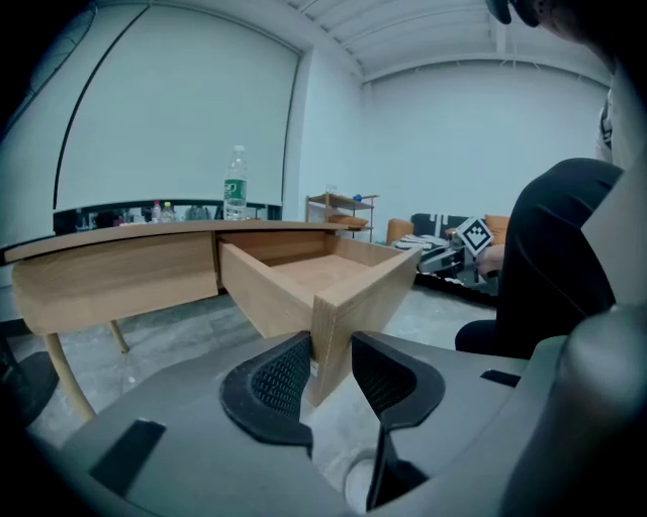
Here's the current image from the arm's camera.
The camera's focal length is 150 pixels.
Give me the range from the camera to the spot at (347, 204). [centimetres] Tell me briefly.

About 136.1 cm.

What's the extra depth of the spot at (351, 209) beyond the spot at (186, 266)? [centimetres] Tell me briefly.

By about 145.2 cm.

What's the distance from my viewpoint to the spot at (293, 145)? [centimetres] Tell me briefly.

114.9 cm, roughly.

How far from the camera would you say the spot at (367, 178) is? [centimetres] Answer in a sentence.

I'd say 181.6 cm.

